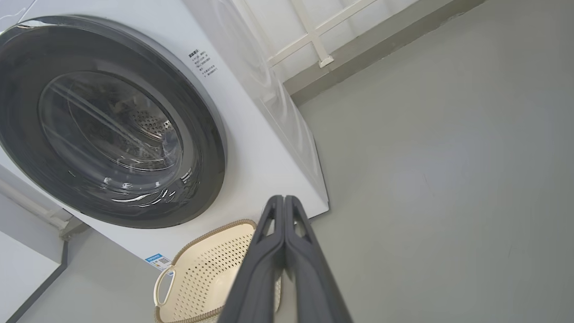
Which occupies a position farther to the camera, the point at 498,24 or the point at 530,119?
the point at 498,24

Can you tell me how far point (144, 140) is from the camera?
58.6cm

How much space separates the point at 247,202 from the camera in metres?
0.611

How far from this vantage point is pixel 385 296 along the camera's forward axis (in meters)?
0.454

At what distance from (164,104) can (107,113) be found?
0.177 meters

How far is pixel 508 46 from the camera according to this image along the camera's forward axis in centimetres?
74.0

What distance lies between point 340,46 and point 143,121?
3.213ft

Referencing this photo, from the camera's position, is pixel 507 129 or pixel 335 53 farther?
pixel 335 53

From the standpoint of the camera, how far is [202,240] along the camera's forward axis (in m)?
0.656

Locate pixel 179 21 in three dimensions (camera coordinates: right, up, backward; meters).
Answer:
(-0.165, 0.215, -0.386)

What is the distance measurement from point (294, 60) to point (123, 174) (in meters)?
0.877

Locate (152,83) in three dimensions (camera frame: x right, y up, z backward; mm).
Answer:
(-220, 128, -414)

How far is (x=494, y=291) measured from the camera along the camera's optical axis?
0.379 m

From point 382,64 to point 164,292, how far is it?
1115 millimetres

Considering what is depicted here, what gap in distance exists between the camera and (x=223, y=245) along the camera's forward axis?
662 mm

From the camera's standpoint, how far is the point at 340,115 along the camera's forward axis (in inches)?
38.80

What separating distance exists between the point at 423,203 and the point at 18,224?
2.051m

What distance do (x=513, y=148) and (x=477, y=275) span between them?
0.918 feet

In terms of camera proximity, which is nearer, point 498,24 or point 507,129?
point 507,129

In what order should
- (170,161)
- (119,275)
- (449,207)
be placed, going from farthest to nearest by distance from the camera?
(119,275) > (170,161) > (449,207)

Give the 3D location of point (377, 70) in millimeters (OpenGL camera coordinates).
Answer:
(373, 377, -1087)

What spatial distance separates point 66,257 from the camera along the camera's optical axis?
4.884 feet

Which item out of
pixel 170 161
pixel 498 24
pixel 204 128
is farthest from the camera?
pixel 498 24
